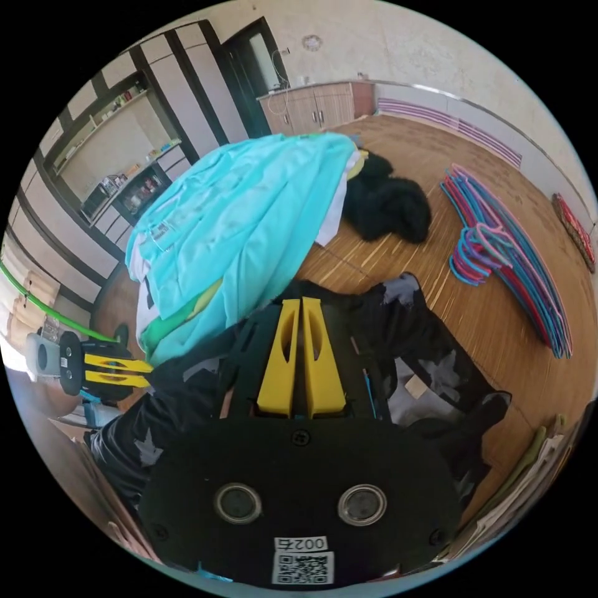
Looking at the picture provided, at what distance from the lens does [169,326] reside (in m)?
0.235

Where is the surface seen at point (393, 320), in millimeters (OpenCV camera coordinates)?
(120, 25, 205)

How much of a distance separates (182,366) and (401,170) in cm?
70.8

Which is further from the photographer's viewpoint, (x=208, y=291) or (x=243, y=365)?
(x=208, y=291)

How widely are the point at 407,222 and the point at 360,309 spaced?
0.576 feet

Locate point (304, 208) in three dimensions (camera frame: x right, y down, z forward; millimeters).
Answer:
(7, -147, 253)

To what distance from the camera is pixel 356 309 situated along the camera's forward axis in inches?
8.55

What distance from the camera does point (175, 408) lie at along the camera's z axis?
190mm

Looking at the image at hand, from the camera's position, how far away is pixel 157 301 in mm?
238

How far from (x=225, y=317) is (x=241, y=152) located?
0.543 meters

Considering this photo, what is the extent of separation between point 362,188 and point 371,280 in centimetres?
17.9

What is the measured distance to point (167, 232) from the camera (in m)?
0.302

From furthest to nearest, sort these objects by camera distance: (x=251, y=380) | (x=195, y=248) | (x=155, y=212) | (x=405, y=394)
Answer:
(x=155, y=212) > (x=195, y=248) > (x=405, y=394) > (x=251, y=380)

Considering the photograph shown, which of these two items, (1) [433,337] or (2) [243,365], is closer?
(2) [243,365]

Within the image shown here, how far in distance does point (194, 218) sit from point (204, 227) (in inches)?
2.93

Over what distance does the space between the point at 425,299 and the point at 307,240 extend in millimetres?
207

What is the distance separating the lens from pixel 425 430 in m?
0.136

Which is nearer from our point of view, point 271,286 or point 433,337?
point 433,337

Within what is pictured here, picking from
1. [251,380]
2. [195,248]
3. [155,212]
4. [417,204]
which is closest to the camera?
[251,380]

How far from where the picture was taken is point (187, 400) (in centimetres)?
19.3

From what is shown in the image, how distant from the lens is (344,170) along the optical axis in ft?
0.888

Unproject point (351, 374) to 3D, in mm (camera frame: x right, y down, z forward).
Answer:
(22, 31, 69)

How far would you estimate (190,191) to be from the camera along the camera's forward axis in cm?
41.3
